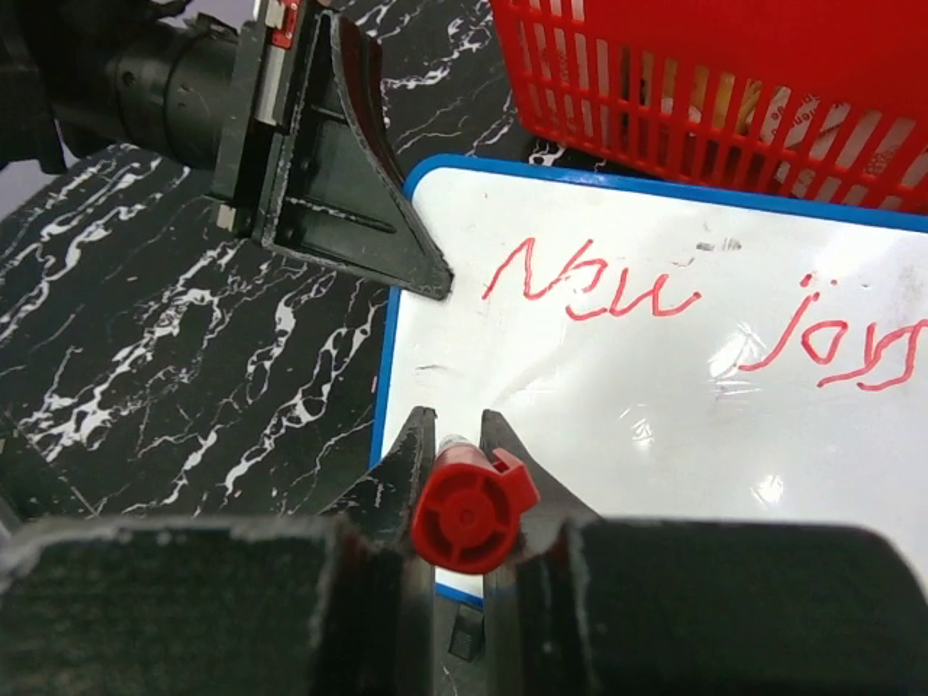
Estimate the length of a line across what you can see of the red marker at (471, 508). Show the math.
Actual size: about 1.3 cm
Opposite edges: (425, 489), (517, 527)
Size in the image = sqrt((517 - 425)^2 + (527 - 489)^2) = 100 px
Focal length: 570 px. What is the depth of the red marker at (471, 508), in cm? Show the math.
Depth = focal length * actual size / size in the image = 570 * 1.3 / 100 = 7.4 cm
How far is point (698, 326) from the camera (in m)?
0.228
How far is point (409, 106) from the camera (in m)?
0.506
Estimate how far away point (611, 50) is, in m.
0.340
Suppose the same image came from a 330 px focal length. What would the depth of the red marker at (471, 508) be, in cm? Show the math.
Depth = focal length * actual size / size in the image = 330 * 1.3 / 100 = 4.3 cm
